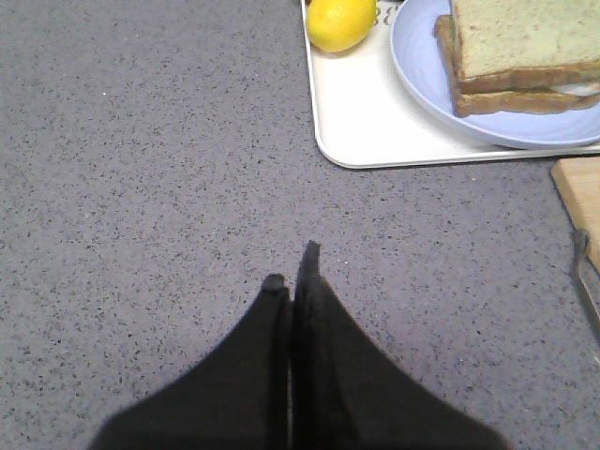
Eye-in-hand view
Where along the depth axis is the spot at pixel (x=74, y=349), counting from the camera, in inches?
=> roughly 12.1 inches
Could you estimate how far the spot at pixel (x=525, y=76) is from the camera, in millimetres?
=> roughly 370 millimetres
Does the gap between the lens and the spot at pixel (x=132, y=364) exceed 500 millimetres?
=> nope
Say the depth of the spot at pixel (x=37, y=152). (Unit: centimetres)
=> roughly 39.6 centimetres
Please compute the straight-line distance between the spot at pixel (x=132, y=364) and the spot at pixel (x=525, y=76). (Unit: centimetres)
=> roughly 36.2 centimetres
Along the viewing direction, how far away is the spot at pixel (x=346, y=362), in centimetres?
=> roughly 7.7 centimetres
